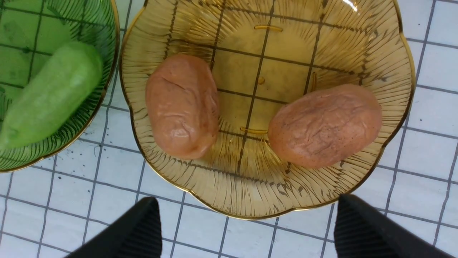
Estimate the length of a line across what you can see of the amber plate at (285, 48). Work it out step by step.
True span ≈ 24.6 cm
Edges: (130, 109), (408, 109)
Apparent span = 408 - 130 = 278 px
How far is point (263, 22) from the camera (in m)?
0.323
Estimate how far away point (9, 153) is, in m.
0.324
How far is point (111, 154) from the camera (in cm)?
34.4
